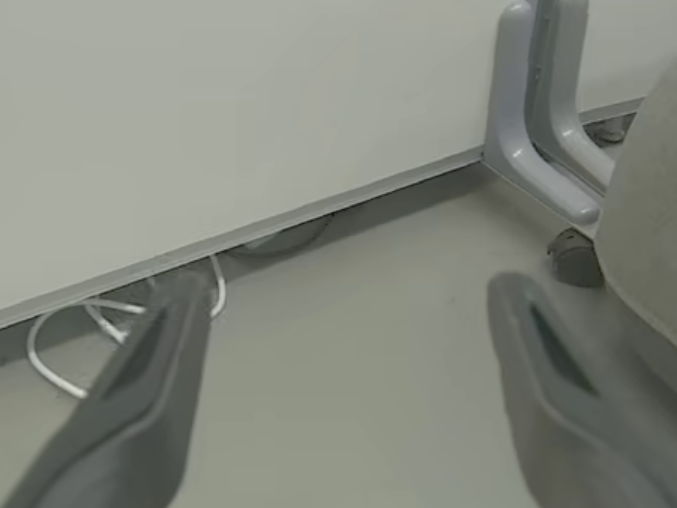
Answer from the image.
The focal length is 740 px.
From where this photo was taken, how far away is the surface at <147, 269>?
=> 69.8 cm
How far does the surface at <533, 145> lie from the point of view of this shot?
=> 86.6 cm
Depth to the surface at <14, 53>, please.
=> 52.9 cm
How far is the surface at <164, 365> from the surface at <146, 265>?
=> 62.4 cm
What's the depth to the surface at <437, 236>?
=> 83.0 cm
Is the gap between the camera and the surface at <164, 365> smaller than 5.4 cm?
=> nope
